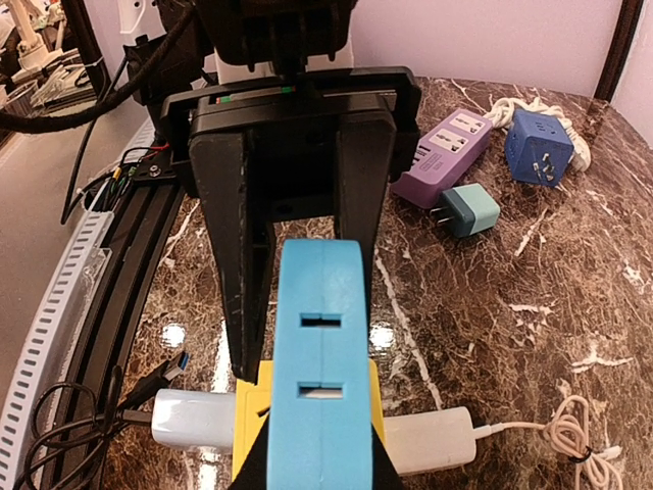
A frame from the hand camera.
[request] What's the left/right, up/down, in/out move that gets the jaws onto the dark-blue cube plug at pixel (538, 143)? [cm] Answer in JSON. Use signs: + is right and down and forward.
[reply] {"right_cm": 22.2, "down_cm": -5.4, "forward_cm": 25.0}
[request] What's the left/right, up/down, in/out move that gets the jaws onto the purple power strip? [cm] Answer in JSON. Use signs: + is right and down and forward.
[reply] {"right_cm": 13.6, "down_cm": -3.6, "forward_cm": 27.7}
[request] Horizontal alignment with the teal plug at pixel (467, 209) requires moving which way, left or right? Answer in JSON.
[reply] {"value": "right"}
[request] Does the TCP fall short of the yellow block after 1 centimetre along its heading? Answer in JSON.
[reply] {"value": true}
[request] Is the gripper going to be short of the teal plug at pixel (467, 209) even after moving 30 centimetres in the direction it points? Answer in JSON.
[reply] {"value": false}
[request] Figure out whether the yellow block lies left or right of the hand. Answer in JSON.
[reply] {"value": "left"}
